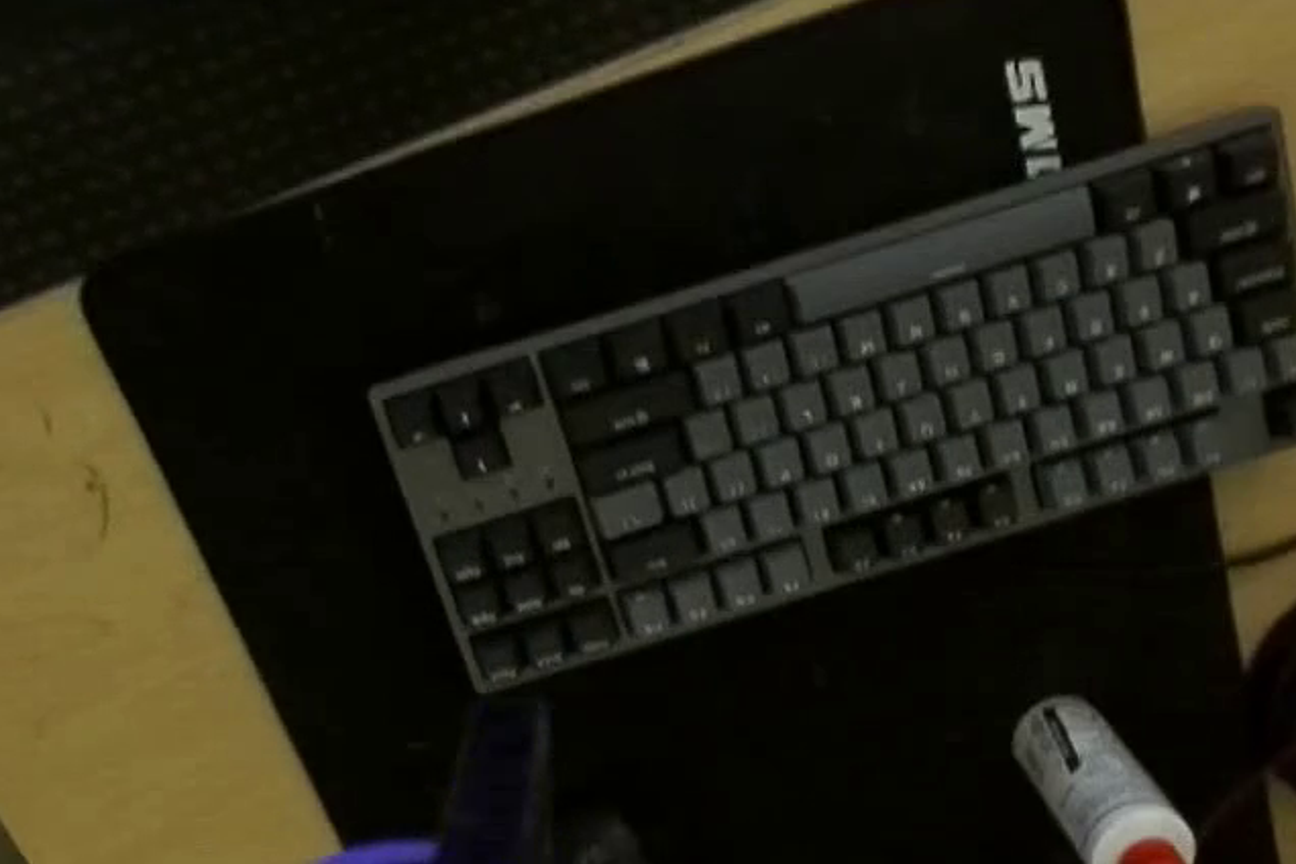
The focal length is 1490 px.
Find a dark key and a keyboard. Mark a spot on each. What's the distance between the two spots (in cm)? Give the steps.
Dark key: at (653, 402), depth: about 57.6 cm
Keyboard: at (1023, 357), depth: about 58.1 cm
Difference across the image: about 14.5 cm
Depth difference = 58.1 - 57.6 = 0.5 cm
Straight-line distance = sqrt(difference across the image^2 + depth difference^2) = sqrt(14.5^2 + 0.5^2) = 14.5 cm
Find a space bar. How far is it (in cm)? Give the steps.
Position in the image: (1042, 225)
Edge pixels: (793, 301), (1091, 209)
Apparent span = sqrt((1091 - 793)^2 + (301 - 209)^2) = 312 px
Real span: about 11.8 cm
Distance from the camera = focal length * real span / apparent span = 1490 * 11.8 / 312 = 56.4 cm
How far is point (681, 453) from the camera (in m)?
0.583
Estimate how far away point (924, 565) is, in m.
0.641
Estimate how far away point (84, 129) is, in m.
1.311
